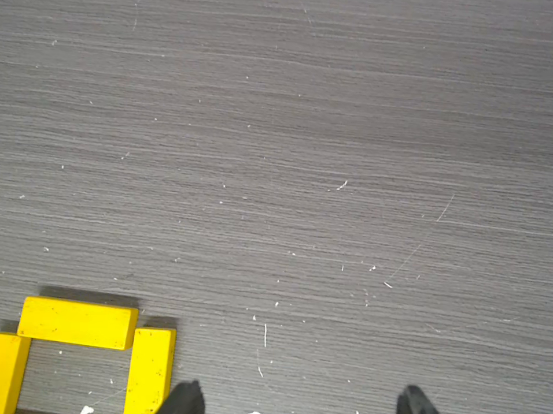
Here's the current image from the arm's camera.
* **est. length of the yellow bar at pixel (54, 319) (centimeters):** 9
